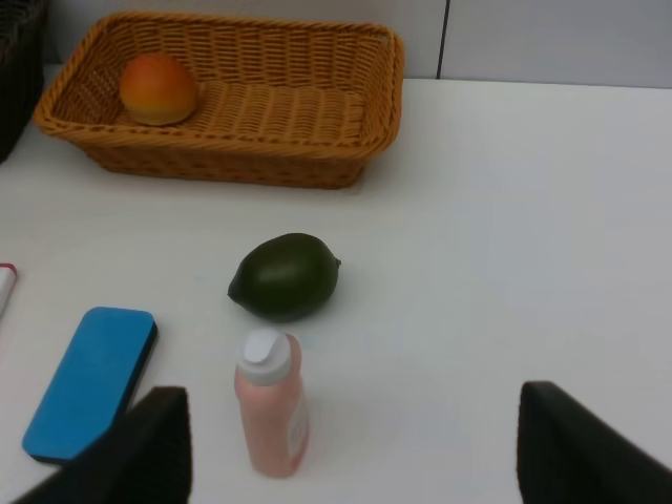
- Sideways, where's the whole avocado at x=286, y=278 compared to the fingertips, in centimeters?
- 3.5 cm left
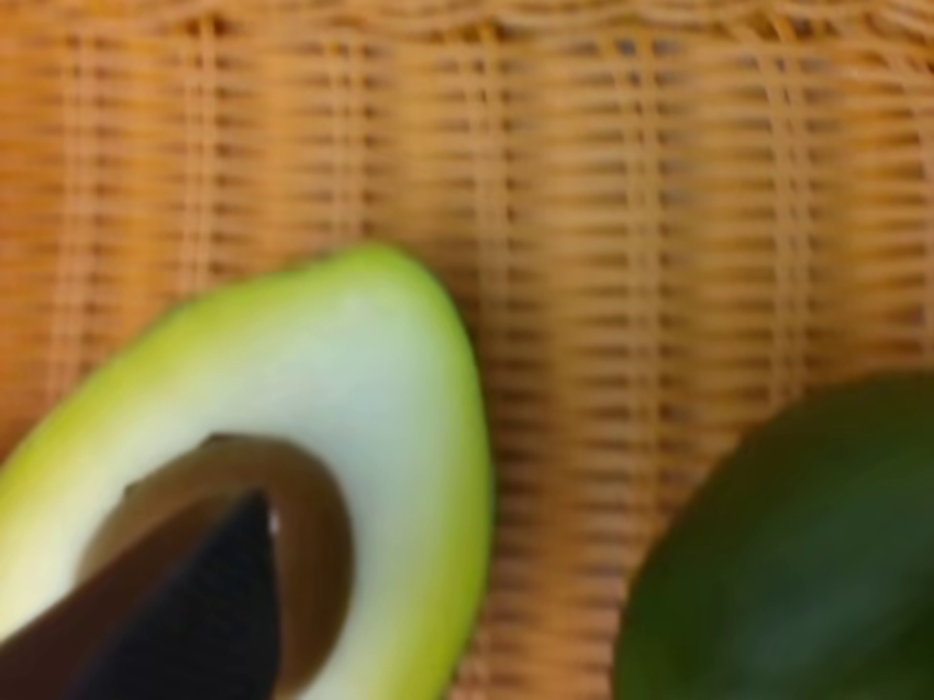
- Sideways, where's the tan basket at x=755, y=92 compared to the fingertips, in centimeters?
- 2.3 cm right
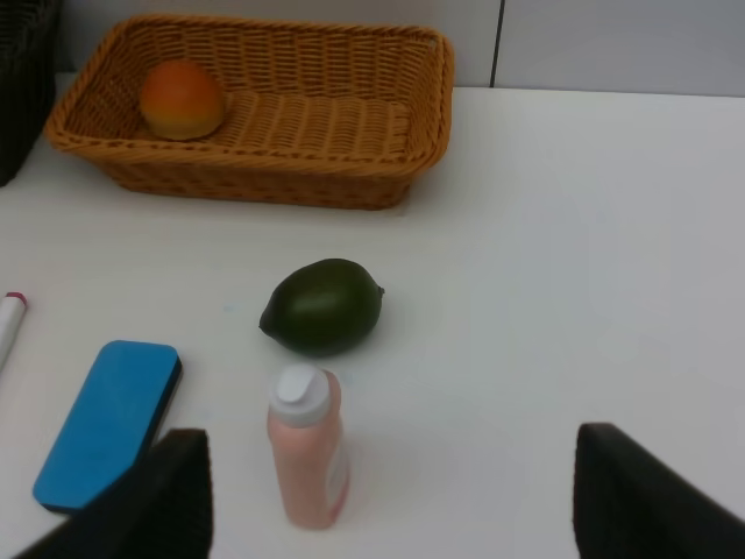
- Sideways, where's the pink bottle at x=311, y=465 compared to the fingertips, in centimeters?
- 3.1 cm left
